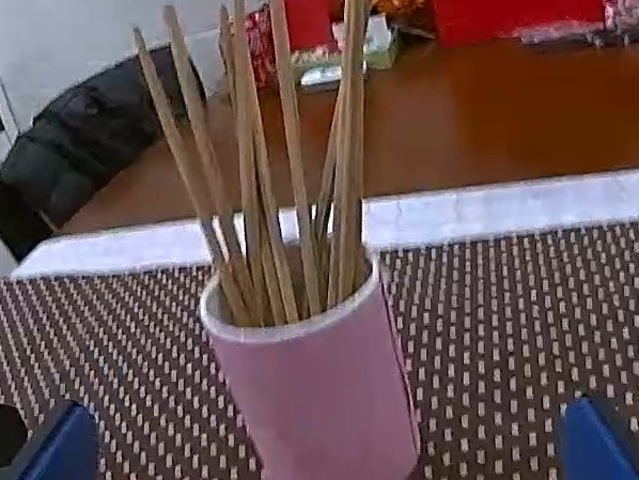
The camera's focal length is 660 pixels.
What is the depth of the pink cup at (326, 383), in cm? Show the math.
Actual size ≈ 7.5 cm
Endpoints: (238, 407), (404, 364)
Size in pixels = √((404 − 238)² + (407 − 364)²) = 171 px
Distance from the camera = focal length × actual size ÷ size in pixels = 660 × 7.5 ÷ 171 = 28.9 cm
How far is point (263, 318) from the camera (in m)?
0.306
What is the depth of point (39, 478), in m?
0.088
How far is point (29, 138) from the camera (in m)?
0.856
